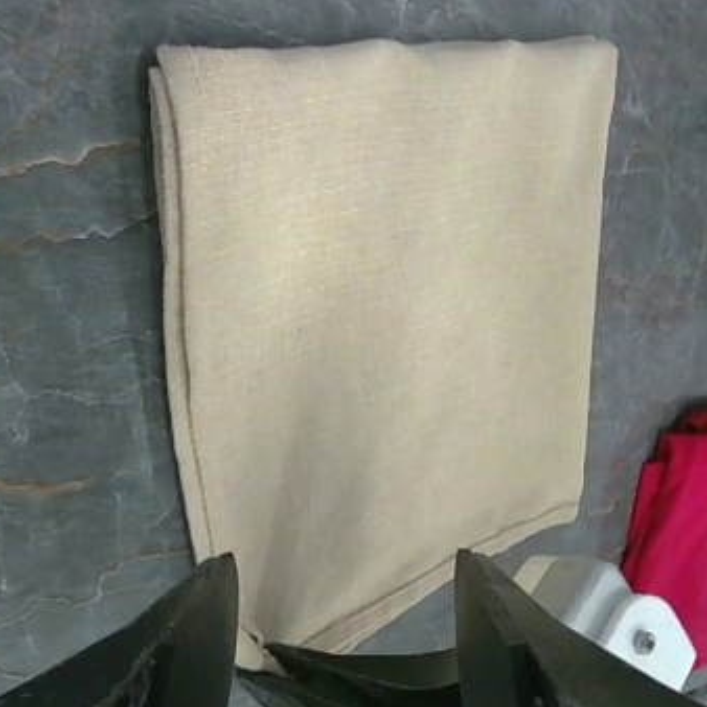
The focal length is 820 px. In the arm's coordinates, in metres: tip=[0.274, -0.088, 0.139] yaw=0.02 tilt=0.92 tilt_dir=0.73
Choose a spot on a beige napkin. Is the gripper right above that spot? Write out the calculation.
Beige napkin: pixel (379, 206)
Where the gripper would land: (25, 427)
Error right in the picture ≈ 0.135 m
Error up in the picture ≈ 0.059 m
Picture right, in the arm's axes = (cos(yaw), sin(yaw)) = (cos(0.02), sin(0.02)) = (1.000, 0.020)
Picture up, in the arm's axes = (-sin(yaw), cos(yaw)) = (-0.020, 1.000)
Move = error right * picture right + error up * picture up = 0.135 * (1.000, 0.020) + 0.059 * (-0.020, 1.000) = (0.134, 0.062) m
Goal = tip + move = (0.274, -0.088) + (0.134, 0.062) = (0.408, -0.026) m
Distance to move = sqrt(0.134^2 + 0.062^2) = 0.148 m
Lined up (within 0.02 m)? 0.148 >= 0.02, so no
